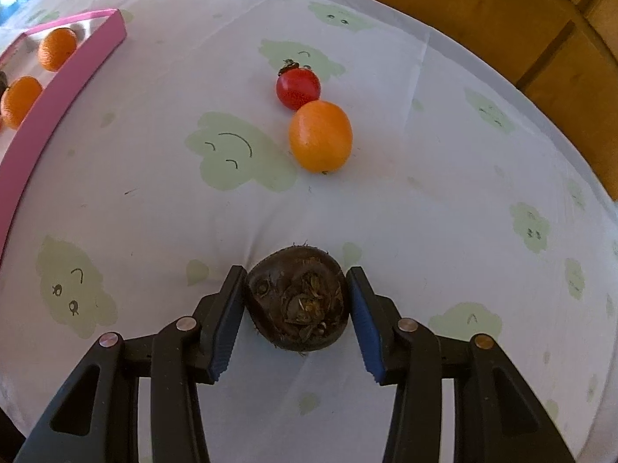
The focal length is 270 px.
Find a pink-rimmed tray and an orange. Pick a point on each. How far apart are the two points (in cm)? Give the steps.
Pink-rimmed tray: pixel (101, 31), depth ≈ 13.6 cm
Orange: pixel (319, 127), depth ≈ 12.9 cm
Offset across the image ≈ 19.1 cm
Depth offset = 13.6 − 12.9 = 0.7 cm
Straight-line distance = √(offset across the image² + depth offset²) = √(19.1² + 0.7²) = 19.1 cm
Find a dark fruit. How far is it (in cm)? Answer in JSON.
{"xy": [295, 293], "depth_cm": 9.7}
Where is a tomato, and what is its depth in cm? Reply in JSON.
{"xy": [298, 86], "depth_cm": 14.9}
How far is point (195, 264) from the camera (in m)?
0.120
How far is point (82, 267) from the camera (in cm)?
10.6
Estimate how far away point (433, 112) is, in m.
0.185
